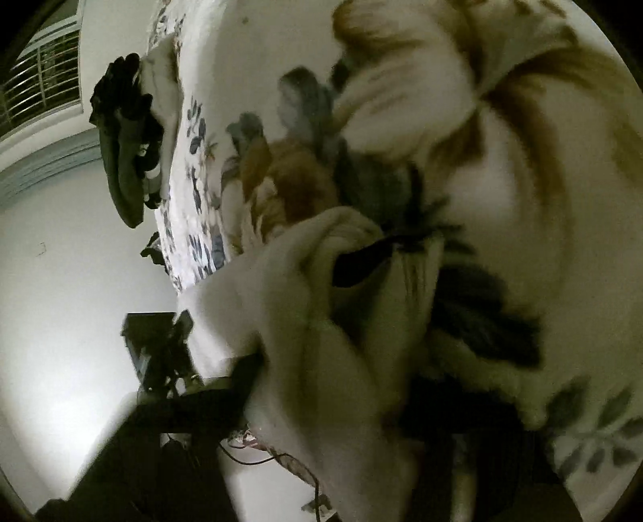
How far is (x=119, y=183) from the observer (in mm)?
328

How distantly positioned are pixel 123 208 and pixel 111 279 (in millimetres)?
1690

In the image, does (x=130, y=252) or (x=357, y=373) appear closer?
(x=357, y=373)

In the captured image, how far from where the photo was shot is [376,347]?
0.248 ft

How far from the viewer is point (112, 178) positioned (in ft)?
1.033

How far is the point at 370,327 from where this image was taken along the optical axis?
0.255ft

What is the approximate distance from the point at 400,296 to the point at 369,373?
27 millimetres

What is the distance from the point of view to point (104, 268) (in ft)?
4.934

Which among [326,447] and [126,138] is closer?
[326,447]

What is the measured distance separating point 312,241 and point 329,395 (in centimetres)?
5.2

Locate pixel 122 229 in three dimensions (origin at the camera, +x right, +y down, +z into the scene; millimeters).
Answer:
(-1558, -342, 1598)

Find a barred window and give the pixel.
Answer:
[44,76]

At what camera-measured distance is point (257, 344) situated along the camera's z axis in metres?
0.082

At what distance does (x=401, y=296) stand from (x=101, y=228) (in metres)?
2.301

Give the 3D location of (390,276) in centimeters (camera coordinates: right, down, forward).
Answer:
(2.6, 0.2, 8.0)

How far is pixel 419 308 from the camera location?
0.076 meters

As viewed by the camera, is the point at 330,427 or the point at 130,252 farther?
the point at 130,252

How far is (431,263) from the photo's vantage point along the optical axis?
7.5cm
